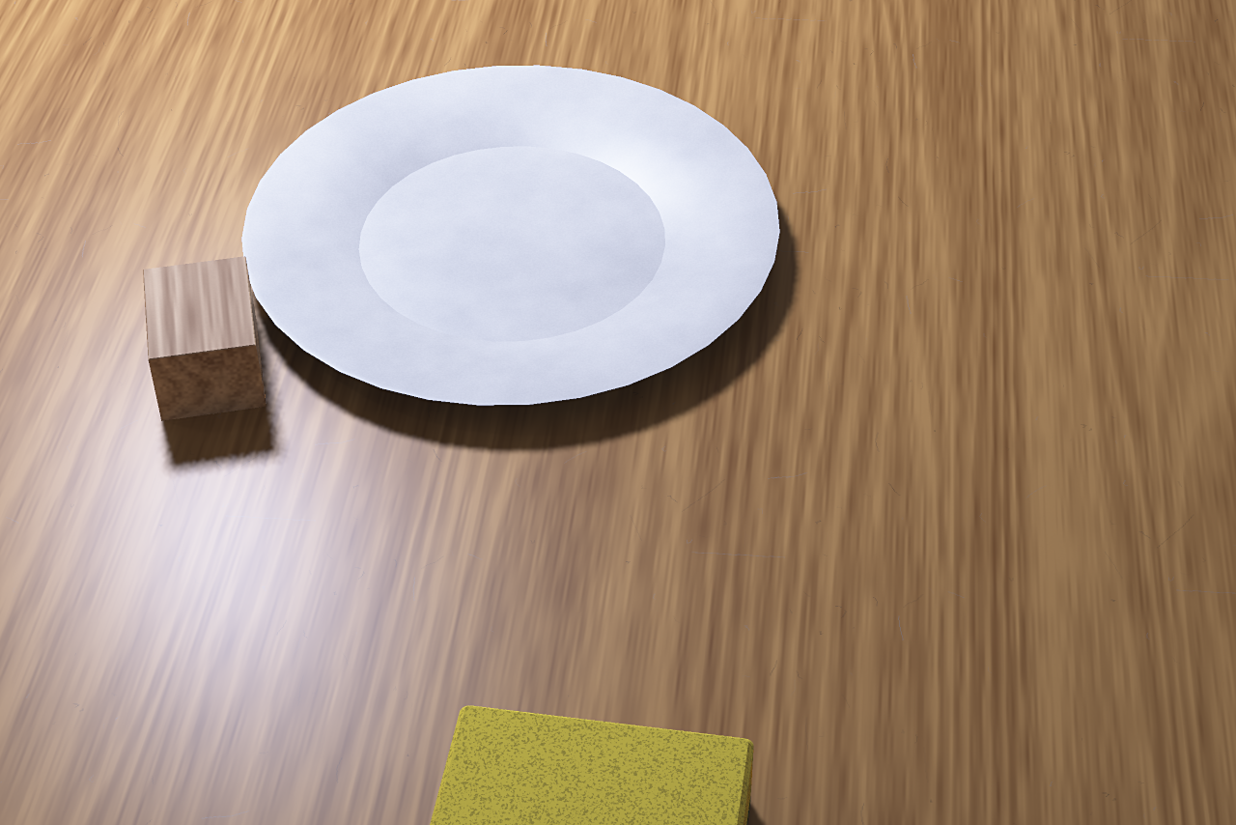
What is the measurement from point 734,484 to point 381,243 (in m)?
0.22

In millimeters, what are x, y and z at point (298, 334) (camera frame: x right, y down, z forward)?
(-141, -34, 953)

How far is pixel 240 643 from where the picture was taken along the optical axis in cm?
84.5

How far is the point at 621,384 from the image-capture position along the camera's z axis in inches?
36.54

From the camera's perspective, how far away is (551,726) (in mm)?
769

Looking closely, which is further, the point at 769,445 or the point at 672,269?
the point at 672,269

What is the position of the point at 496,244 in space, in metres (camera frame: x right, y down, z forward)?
(-0.057, -0.079, 1.014)

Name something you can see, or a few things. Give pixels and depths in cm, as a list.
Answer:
- block (203, 338): 91.9 cm

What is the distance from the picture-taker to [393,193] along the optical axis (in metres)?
1.04

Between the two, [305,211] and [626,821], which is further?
[305,211]

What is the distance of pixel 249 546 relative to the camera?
2.896ft

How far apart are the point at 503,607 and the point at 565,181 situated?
27.0 centimetres

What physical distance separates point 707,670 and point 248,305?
26.4 cm

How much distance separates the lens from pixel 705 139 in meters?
1.06

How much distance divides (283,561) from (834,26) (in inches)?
18.03

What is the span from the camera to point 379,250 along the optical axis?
1012 mm

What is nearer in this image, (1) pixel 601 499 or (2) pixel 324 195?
(1) pixel 601 499

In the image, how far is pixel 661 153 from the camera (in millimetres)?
1054
